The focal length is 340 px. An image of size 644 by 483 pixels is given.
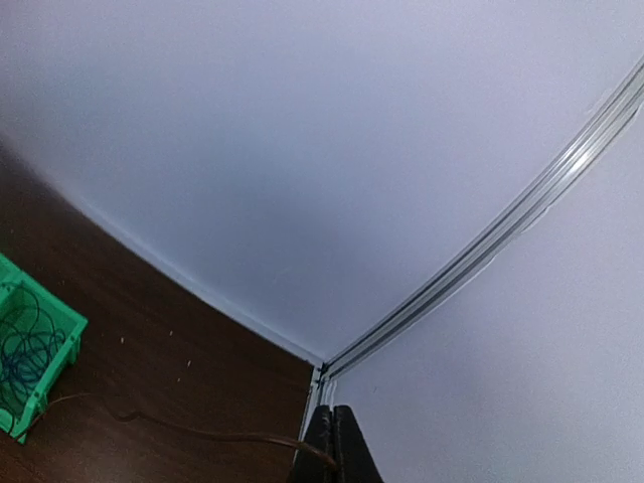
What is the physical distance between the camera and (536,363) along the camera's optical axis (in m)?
0.301

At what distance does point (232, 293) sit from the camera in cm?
61.5

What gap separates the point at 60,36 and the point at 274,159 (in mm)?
467

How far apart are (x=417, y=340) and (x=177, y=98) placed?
529 millimetres

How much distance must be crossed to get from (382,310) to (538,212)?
30.9 centimetres

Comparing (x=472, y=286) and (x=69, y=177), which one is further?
(x=69, y=177)

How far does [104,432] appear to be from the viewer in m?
0.333

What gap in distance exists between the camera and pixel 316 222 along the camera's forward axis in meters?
0.519

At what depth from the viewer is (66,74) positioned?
1.424ft

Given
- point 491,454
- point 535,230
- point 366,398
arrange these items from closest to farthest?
point 491,454 → point 535,230 → point 366,398

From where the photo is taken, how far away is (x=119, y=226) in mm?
570

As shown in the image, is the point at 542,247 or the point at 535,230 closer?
the point at 542,247

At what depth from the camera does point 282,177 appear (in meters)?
0.489

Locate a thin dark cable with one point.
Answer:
(200, 435)

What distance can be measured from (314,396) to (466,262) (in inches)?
14.38

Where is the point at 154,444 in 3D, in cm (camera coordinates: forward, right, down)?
(36.7, -23.5, 27.9)

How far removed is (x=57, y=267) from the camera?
43.7cm

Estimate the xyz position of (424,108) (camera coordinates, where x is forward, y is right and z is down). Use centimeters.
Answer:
(41.1, 12.7, -17.1)
